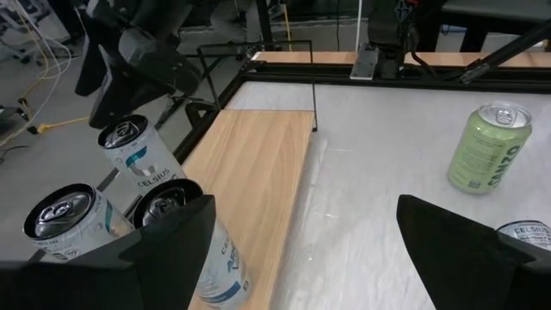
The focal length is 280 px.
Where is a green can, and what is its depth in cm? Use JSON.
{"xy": [498, 128], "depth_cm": 32.6}
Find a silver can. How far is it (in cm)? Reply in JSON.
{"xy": [530, 232], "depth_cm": 29.6}
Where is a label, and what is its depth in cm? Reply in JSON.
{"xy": [225, 283], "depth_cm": 25.3}
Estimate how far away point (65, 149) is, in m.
2.17
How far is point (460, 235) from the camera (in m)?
0.07
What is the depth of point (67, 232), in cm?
21.0
